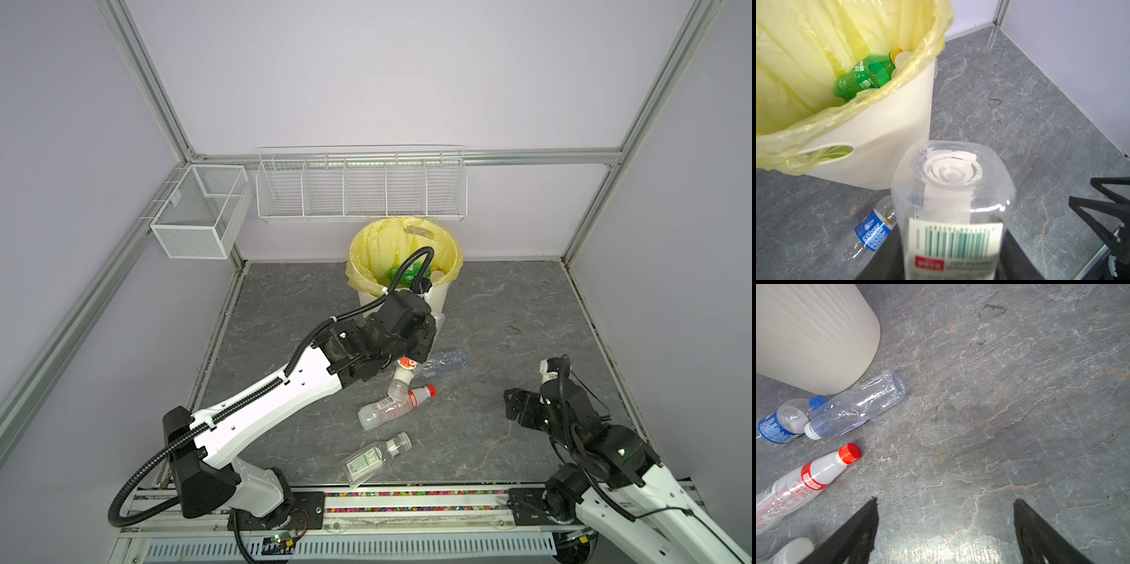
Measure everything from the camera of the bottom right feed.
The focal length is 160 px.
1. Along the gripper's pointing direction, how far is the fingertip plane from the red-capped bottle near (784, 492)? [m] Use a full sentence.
The approach-axis offset between the TCP and the red-capped bottle near (784, 492) is 0.104 m.
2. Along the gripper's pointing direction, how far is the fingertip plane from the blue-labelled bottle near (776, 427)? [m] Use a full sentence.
The approach-axis offset between the TCP and the blue-labelled bottle near (776, 427) is 0.185 m.
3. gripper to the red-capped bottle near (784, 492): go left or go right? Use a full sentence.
The red-capped bottle near (784, 492) is positioned to the gripper's left.
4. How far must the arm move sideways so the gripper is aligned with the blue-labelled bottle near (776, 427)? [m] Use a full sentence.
Seen from the wrist camera, the blue-labelled bottle near (776, 427) is offset from the fingertips by 0.298 m to the left.
